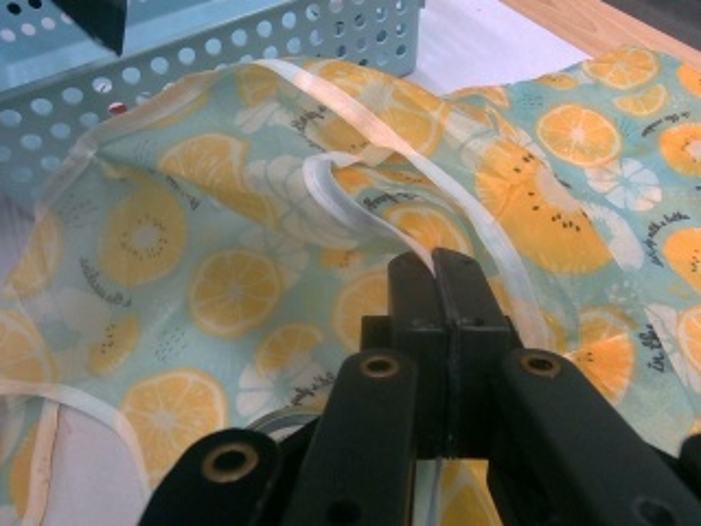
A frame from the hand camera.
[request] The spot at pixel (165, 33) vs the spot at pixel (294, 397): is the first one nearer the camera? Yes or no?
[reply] No.
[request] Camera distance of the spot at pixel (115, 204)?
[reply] Approximately 20.9 cm.
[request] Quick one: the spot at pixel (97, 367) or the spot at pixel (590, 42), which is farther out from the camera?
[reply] The spot at pixel (590, 42).
